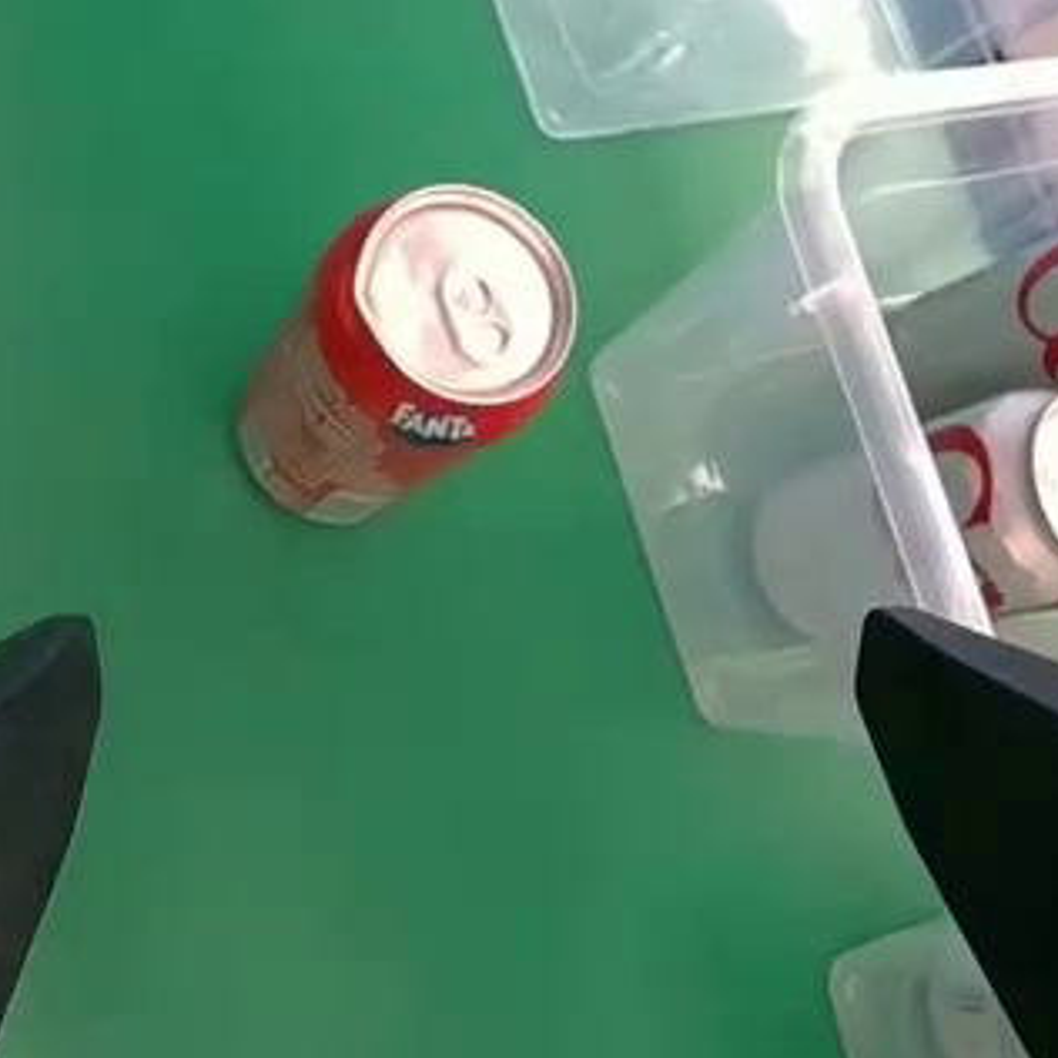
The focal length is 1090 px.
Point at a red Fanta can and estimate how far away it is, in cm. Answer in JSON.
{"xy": [410, 359], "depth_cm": 24.9}
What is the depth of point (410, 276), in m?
0.253
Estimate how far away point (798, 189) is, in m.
0.269
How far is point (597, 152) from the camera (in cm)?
43.0
